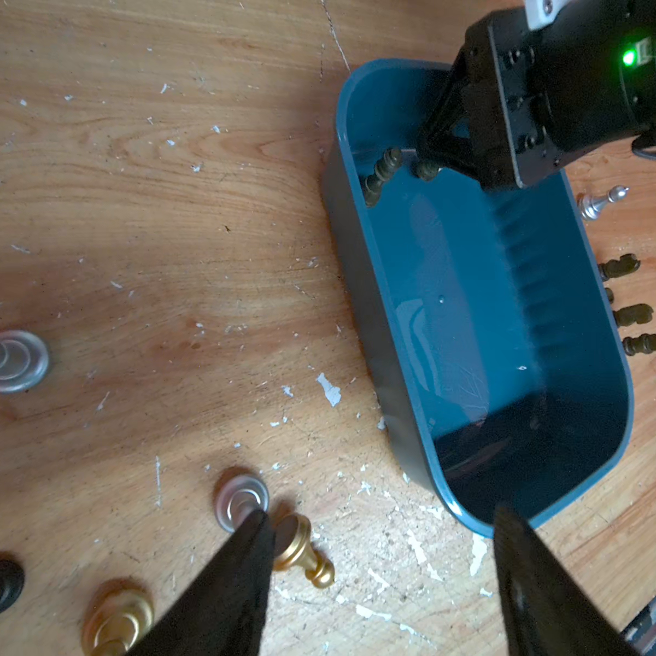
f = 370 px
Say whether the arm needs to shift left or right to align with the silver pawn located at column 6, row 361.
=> Left, no doubt.
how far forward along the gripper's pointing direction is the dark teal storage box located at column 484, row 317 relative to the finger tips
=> Looks like 18.7 centimetres.
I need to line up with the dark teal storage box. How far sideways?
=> My estimate is 8.0 centimetres right.
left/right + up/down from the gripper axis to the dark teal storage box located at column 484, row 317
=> The gripper should go 8.0 centimetres right and 3.8 centimetres down.
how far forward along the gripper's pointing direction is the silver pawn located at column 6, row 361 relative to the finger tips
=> Estimated 6.1 centimetres.
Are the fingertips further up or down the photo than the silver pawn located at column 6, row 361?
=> The fingertips are further down in the photo.
